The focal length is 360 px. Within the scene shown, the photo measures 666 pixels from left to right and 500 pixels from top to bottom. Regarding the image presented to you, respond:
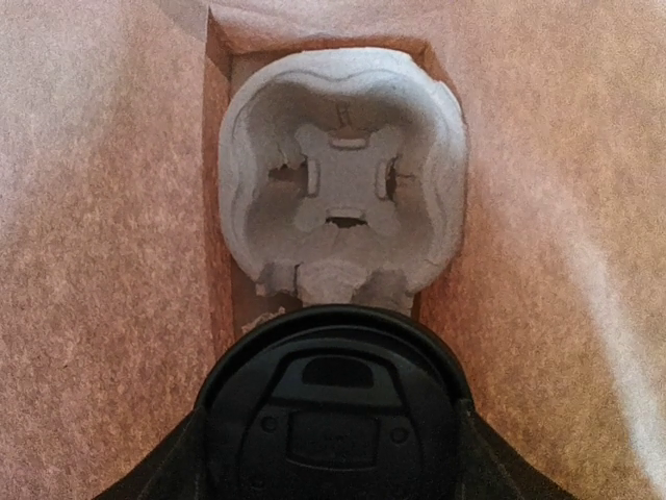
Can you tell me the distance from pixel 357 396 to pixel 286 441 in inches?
0.79

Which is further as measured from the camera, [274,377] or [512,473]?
[274,377]

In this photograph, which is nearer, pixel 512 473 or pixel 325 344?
pixel 512 473

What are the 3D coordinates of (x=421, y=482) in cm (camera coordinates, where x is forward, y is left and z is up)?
(7.1, -2.3, -5.6)

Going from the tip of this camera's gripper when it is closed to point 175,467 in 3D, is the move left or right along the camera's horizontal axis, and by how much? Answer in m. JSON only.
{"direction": "left", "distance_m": 0.033}

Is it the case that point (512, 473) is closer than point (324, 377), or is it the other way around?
point (512, 473)

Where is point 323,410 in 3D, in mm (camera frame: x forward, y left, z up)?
(78, 0, -38)

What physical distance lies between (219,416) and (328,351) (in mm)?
31

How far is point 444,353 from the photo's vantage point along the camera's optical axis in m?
0.085

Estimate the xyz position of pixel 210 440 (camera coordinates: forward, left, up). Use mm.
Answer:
(78, 28, -48)

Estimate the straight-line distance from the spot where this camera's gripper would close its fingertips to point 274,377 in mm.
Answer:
28

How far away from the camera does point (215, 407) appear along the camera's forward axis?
0.079 meters

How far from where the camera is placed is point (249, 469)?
2.92 inches

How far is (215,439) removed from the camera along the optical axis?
0.260ft

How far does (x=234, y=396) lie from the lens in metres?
0.079

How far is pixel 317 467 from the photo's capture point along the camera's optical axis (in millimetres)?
74

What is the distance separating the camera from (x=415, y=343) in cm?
8.6

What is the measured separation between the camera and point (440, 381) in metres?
0.081

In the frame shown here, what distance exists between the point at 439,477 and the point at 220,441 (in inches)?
2.17

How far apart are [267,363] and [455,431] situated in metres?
0.049

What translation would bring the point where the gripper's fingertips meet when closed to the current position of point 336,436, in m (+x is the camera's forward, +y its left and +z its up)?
(-0.018, -0.002, 0.008)

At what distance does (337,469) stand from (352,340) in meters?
0.032

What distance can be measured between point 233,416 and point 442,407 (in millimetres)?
50

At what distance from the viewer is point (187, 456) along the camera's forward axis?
0.219 ft
